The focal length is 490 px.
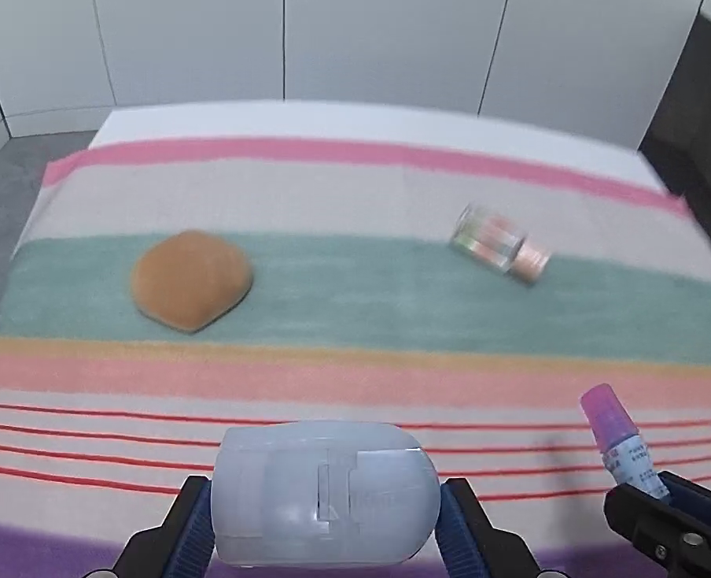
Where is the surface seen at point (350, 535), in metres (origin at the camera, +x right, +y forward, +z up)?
(-0.001, 0.099, -0.056)

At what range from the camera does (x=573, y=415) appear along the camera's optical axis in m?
0.236

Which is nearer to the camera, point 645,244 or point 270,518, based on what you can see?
point 270,518

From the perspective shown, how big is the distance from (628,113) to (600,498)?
112.2cm

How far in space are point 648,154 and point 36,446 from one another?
181.2 cm

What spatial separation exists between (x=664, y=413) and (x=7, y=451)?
1.214ft

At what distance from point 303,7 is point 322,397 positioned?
99.0 cm

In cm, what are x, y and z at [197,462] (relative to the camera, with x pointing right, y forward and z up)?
(-7.2, 19.9, -7.7)

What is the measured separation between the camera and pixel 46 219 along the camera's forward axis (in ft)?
0.977

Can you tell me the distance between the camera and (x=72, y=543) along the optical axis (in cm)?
16.5

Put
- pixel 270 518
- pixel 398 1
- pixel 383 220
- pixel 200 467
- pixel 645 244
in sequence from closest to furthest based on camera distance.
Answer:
pixel 270 518, pixel 200 467, pixel 383 220, pixel 645 244, pixel 398 1

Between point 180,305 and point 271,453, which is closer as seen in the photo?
point 271,453

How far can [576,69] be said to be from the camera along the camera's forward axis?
959mm

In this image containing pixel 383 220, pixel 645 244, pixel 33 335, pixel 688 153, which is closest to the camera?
pixel 33 335

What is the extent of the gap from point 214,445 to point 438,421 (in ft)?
0.354

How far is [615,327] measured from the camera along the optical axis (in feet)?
0.923

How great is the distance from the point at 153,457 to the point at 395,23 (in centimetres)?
102.5

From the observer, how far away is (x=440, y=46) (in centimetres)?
98.1

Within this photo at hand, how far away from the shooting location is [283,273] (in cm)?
27.8

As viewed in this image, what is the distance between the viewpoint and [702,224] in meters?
1.221

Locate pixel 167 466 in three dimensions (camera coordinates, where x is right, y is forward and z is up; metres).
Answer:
(-0.085, 0.196, -0.079)

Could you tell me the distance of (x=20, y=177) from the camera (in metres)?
1.057

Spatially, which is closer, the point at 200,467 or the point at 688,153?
the point at 200,467
